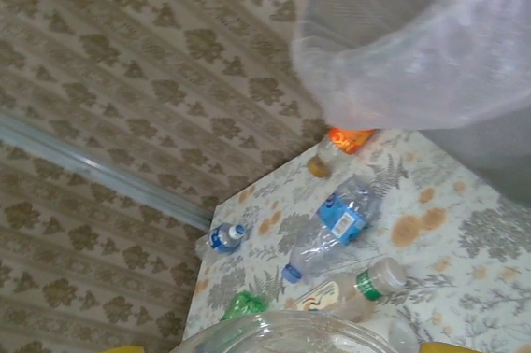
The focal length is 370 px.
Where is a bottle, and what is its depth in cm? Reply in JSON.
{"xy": [351, 208], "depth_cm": 53.5}
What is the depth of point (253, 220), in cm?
85.3
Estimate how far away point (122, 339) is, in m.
0.87
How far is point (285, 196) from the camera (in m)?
0.79
